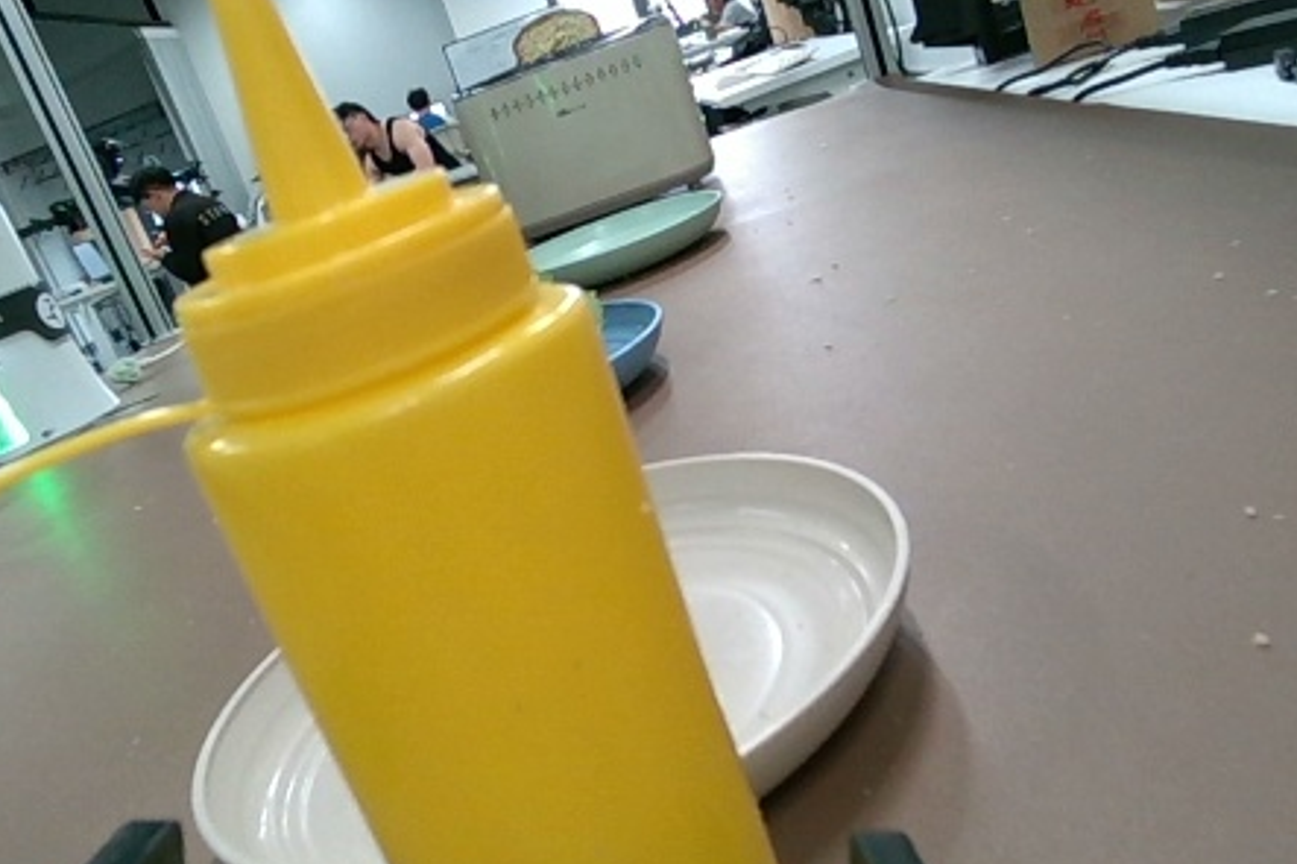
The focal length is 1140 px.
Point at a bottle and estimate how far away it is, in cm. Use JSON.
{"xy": [414, 464], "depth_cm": 11.0}
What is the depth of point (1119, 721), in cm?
23.1
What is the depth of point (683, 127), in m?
1.194
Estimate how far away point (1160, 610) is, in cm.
26.1
